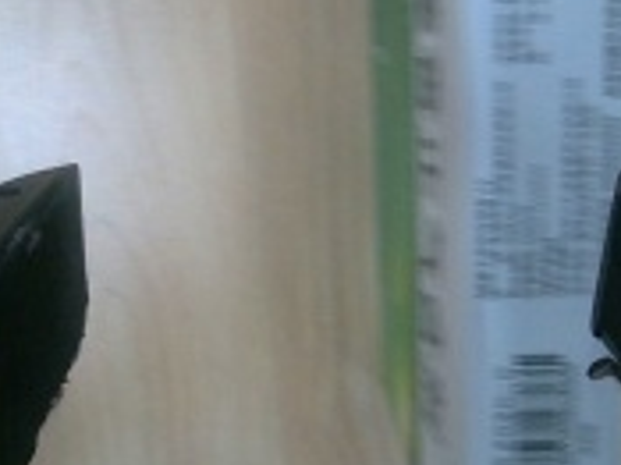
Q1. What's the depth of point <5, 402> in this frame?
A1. 7.4 cm

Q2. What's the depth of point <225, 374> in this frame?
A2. 23.4 cm

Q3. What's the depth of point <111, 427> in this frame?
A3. 23.6 cm

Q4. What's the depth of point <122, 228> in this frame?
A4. 22.0 cm

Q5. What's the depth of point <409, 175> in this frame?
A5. 17.9 cm

